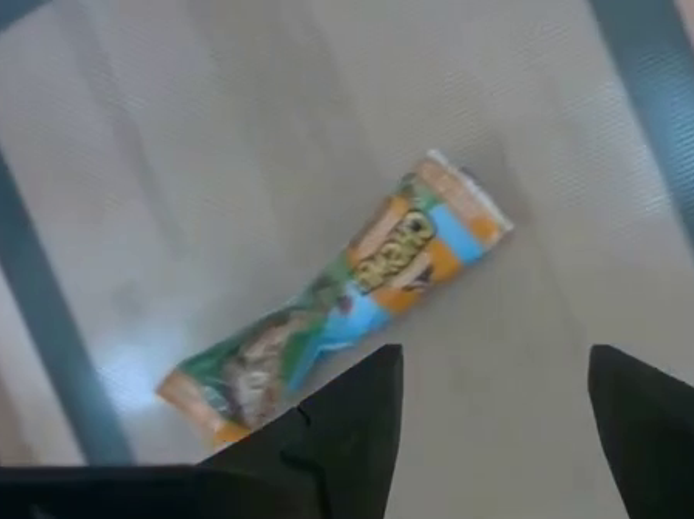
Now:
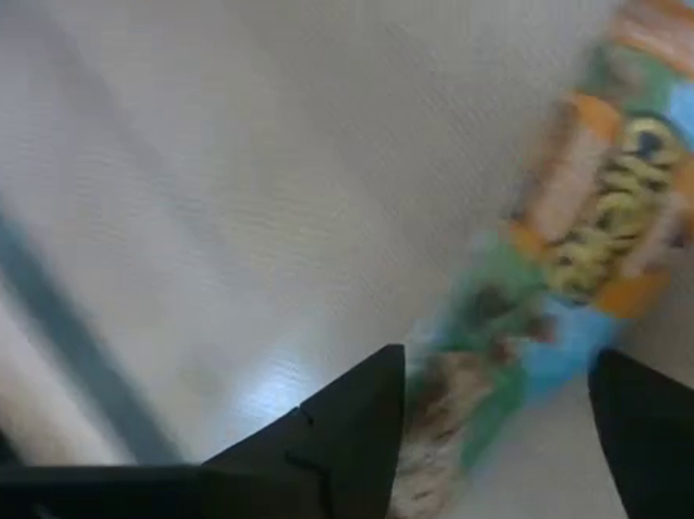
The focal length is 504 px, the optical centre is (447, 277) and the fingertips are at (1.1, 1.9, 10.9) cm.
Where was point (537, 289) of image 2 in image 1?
[346, 279]
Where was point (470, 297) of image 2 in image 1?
[317, 279]
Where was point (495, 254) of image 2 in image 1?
[337, 260]
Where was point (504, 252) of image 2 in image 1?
[341, 259]
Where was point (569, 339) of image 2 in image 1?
[356, 312]
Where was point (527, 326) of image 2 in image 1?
[337, 300]
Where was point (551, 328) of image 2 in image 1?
[348, 303]
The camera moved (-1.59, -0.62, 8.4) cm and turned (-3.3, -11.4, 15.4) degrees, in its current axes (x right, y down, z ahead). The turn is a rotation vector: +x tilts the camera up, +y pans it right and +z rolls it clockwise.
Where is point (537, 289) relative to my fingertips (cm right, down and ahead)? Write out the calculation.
In image 1: (346, 279)
Lens distortion: small
With the camera's turn undone = (346, 279) rotated by (3.3, 11.4, -15.4) degrees = (447, 263)
Parallax in x = 447 - 537 = -90 px
Pixels from centre = 447 - 447 = 0 px
Depth = (focal length * move right - pixels from centre * move ahead) / parallax = (504 * (-1.59) - 0 * 8.4) / (-90) = (-801.36 - 0) / (-90) = -801.36 / (-90) = 8.9 cm
Right of the camera = (x - centre x) * depth / focal length = (537 - 447) * 8.9 / 504 = 1.6 cm
Down from the camera = (y - centre y) * depth / focal length = (289 - 277) * 8.9 / 504 = 0.2 cm
From the fingertips = (right, down, depth) - fingertips = (1.6, 0.2, 8.9) - (1.1, 1.9, 10.9) = (0.5, -1.7, -2.0) cm
Would closing now pinch that exact spot? no
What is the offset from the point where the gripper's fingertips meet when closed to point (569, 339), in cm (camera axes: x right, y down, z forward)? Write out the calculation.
In image 1: (356, 312)
Lens distortion: small
With the camera's turn undone = (356, 312) rotated by (3.3, 11.4, -15.4) degrees = (465, 292)
Parallax in x = 465 - 569 = -104 px
Pixels from centre = 465 - 447 = 18 px
Depth = (focal length * move right - pixels from centre * move ahead) / parallax = (504 * (-1.59) - 18 * 8.4) / (-104) = (-801.36 - 151.2) / (-104) = -952.56 / (-104) = 9.2 cm
Right of the camera = (x - centre x) * depth / focal length = (569 - 447) * 9.2 / 504 = 2.2 cm
Down from the camera = (y - centre y) * depth / focal length = (339 - 277) * 9.2 / 504 = 1.1 cm
From the fingertips = (right, down, depth) - fingertips = (2.2, 1.1, 9.2) - (1.1, 1.9, 10.9) = (1.1, -0.8, -1.7) cm
Would closing now pinch that exact spot? maybe
